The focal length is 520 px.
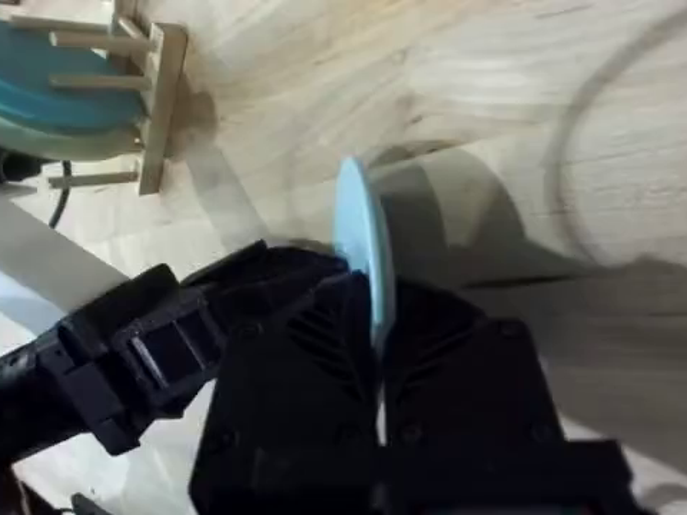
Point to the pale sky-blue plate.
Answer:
(358, 245)

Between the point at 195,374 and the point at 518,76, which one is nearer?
the point at 518,76

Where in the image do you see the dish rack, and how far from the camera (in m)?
(169, 106), 0.359 m

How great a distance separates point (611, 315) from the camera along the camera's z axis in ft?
0.590

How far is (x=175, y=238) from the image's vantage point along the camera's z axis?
399 mm

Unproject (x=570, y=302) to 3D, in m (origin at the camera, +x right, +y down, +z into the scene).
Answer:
(0.084, 0.017, 0.190)

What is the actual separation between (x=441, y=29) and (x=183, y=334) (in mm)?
164

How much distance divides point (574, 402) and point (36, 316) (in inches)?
9.44

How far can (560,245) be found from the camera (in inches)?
7.40

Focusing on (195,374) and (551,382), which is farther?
(195,374)

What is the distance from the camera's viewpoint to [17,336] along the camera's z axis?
0.827 metres

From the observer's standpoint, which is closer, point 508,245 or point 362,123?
point 508,245

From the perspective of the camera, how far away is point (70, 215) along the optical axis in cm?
54.9

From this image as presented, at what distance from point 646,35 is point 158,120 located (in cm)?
30.2

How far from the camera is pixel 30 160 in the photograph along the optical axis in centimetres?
32.8

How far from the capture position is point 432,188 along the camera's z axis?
0.732ft

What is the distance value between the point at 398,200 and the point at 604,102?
0.318 feet

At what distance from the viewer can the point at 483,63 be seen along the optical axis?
0.639ft

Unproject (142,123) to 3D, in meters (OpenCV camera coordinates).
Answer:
(-0.135, -0.091, 0.361)
